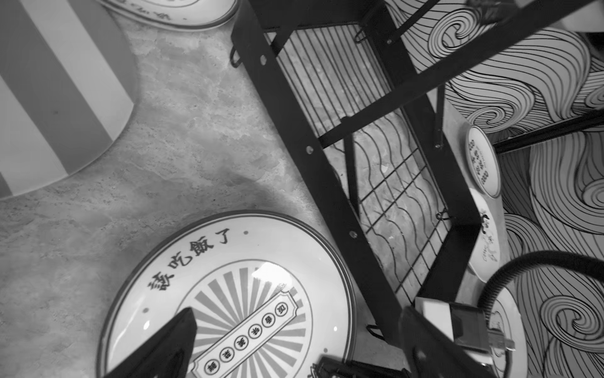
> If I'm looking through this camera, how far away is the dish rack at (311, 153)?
218 millimeters
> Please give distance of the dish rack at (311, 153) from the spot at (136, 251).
174 millimeters
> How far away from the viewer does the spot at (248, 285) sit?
185 millimeters
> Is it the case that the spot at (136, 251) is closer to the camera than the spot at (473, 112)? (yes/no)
yes
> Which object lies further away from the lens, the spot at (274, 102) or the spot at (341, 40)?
the spot at (341, 40)
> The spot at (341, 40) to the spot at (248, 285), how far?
397 millimeters
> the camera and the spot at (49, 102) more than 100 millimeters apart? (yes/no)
yes
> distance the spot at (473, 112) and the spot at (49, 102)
922 millimeters
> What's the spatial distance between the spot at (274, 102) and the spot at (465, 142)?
576 millimeters
